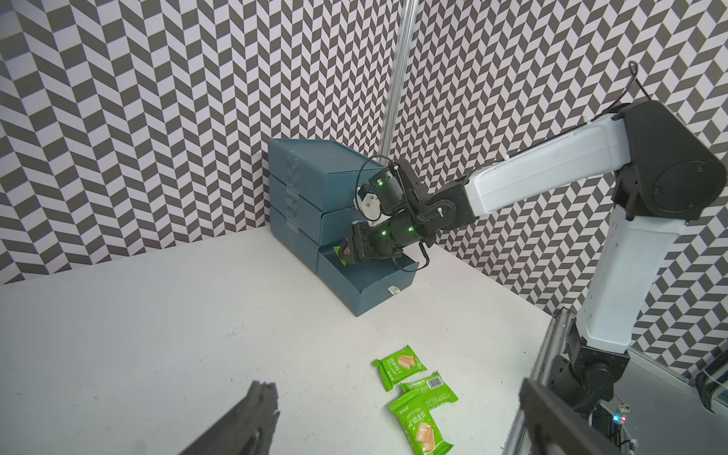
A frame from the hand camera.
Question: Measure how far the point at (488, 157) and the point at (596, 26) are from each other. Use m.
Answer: Roughly 0.316 m.

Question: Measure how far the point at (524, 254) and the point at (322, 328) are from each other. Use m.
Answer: Roughly 0.594 m.

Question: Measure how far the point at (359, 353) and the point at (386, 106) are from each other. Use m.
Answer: Roughly 0.765 m.

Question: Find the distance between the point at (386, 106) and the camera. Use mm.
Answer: Roughly 885 mm.

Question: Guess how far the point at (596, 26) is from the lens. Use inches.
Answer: It's 21.0 in away.

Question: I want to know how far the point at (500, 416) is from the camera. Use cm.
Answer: The depth is 41.3 cm.

